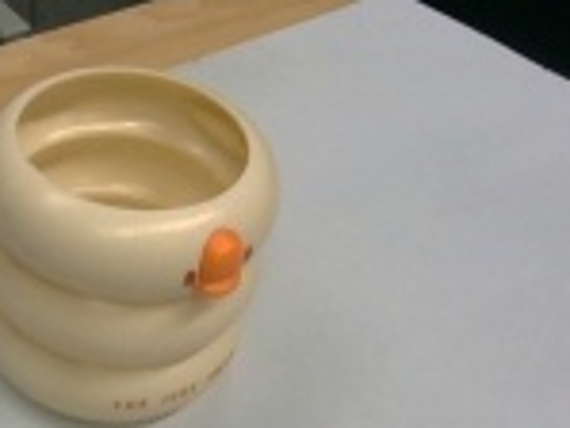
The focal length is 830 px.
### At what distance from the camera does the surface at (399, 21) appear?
600 mm

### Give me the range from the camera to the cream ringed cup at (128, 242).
244 mm

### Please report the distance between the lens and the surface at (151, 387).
288 mm

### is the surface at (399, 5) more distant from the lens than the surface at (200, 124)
yes

